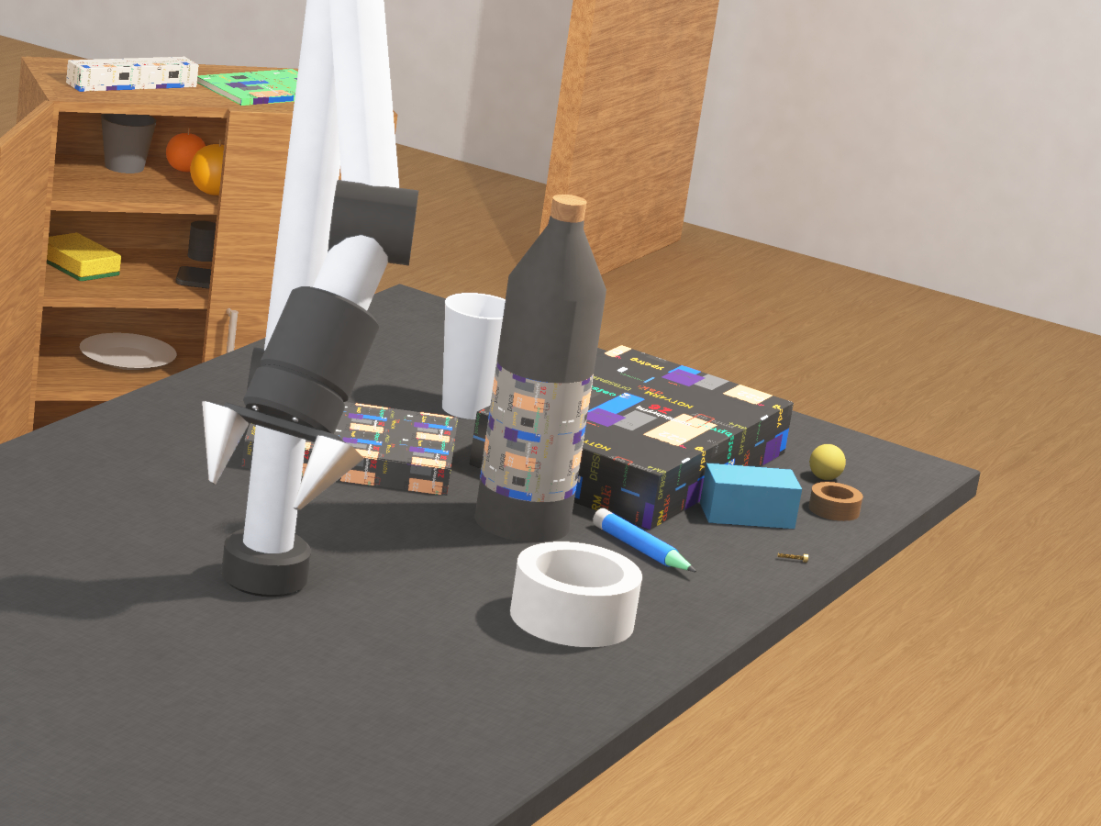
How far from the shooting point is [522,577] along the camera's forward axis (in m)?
2.488

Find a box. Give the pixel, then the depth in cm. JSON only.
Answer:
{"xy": [662, 435], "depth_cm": 280.5}

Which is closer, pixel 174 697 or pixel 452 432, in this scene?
pixel 174 697

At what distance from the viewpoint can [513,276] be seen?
2.610m

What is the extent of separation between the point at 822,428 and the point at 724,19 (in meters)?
3.540

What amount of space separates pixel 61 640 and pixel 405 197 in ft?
1.574

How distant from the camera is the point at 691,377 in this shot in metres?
2.966

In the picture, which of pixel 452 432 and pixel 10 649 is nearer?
pixel 10 649

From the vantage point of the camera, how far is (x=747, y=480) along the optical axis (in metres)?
2.767

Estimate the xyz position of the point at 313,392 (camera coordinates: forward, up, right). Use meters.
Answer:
(2.118, 0.015, -0.170)

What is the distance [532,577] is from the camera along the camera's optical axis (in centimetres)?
247.7

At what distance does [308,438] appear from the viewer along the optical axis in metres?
2.135

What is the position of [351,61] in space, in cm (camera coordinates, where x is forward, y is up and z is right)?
(225.2, 26.8, -15.1)

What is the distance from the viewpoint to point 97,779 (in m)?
2.155

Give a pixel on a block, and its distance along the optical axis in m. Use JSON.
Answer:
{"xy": [750, 496], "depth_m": 2.762}

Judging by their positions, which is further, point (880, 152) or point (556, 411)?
point (880, 152)

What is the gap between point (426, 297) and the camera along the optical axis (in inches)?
128.02

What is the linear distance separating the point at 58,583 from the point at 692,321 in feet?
11.937

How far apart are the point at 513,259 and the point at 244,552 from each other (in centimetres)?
377.8
